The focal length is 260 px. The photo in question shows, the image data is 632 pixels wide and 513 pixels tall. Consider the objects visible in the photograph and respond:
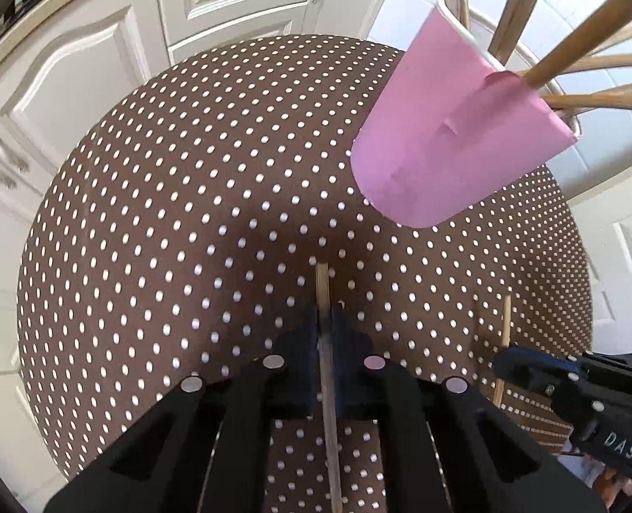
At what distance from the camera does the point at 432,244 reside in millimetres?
155

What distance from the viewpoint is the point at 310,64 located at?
172 mm

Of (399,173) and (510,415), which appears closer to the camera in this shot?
(399,173)

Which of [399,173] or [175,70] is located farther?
[175,70]

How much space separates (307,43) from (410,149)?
0.564ft

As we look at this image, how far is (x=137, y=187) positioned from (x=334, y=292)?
0.130m

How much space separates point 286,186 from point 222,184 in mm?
36

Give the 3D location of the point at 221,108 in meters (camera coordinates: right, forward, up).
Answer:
(-0.064, 0.148, 0.098)

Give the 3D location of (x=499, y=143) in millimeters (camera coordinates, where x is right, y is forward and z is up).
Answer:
(64, 70, 39)

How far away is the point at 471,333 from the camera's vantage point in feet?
0.482

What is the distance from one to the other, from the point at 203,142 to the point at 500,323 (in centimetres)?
23.5

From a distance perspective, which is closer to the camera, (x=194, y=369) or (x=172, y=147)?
(x=194, y=369)

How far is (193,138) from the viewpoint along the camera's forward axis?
0.140 m

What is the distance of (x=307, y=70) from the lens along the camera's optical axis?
0.557 ft

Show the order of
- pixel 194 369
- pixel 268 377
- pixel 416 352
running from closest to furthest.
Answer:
pixel 268 377
pixel 194 369
pixel 416 352

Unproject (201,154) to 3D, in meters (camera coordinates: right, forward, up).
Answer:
(-0.069, 0.139, 0.060)

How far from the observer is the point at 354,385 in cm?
7.1

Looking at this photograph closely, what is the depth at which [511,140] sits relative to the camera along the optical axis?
66 mm

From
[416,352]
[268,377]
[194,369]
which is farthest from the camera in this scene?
[416,352]

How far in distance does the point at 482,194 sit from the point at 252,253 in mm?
119

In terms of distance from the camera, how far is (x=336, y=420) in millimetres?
121

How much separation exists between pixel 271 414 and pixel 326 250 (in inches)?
3.60

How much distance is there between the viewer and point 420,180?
11.1 cm
